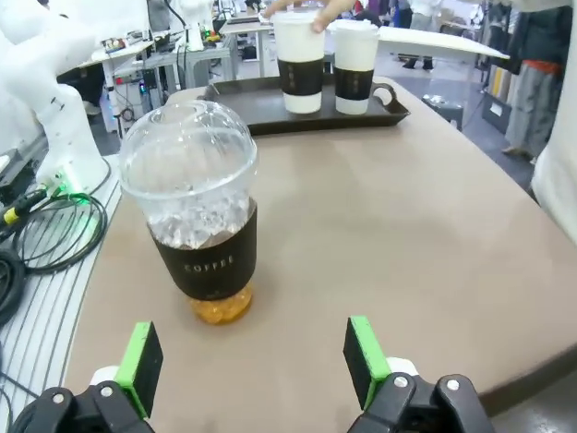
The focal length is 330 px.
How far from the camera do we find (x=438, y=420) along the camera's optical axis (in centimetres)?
7.9

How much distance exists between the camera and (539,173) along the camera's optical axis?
0.463m

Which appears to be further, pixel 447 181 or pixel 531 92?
pixel 531 92

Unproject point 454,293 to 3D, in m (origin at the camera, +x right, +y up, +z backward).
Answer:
(0.160, -0.073, -0.290)

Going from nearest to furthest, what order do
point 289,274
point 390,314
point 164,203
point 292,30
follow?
point 164,203 → point 390,314 → point 289,274 → point 292,30

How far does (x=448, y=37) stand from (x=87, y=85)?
2.910 m

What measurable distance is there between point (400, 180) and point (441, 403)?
0.397 m

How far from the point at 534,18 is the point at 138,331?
2.930m

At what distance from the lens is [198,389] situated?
0.747 feet

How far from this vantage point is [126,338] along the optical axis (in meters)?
0.261

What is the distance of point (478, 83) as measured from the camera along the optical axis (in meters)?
3.904

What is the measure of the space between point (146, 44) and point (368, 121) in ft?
6.967

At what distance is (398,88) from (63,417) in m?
0.885

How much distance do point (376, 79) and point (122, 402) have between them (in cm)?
92.6

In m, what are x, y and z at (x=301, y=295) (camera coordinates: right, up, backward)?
(0.012, -0.072, -0.299)

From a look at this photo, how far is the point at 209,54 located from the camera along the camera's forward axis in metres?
2.009

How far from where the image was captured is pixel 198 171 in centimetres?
18.5

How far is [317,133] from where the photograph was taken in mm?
569

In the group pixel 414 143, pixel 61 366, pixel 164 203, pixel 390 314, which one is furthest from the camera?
pixel 414 143

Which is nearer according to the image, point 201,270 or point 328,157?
point 201,270

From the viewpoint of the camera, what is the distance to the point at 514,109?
229.6 centimetres

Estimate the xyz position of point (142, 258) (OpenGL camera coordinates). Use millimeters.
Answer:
(-160, -45, -342)

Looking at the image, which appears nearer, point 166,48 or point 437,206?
point 437,206
